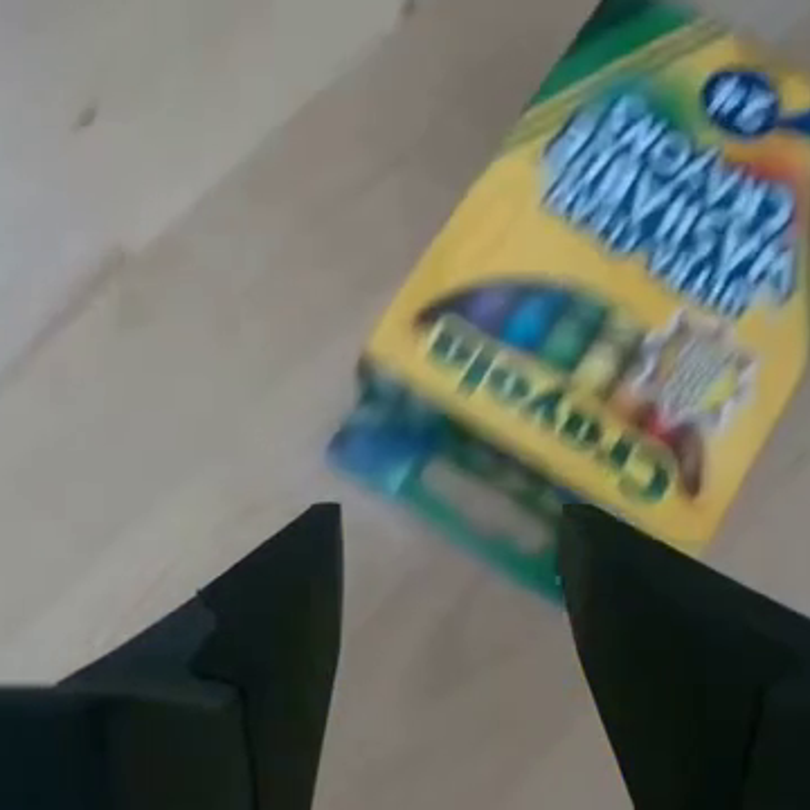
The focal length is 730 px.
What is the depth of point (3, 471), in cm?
16.2
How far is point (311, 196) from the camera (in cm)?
17.5
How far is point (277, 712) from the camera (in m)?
0.070
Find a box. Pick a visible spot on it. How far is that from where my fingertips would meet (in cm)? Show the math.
Where the fingertips would meet: pixel (455, 539), depth ≈ 11.0 cm
Box: pixel (649, 286), depth ≈ 14.1 cm
Ahead = object depth - fingertip depth = 14.1 - 11.0 = 3.1 cm
Right of the fingertips ≈ 4.0 cm
Down from the fingertips ≈ -4.3 cm
Total distance = √(ahead² + right² + down²) = √(3.1² + 4.0² + (-4.3)²) = 6.6 cm
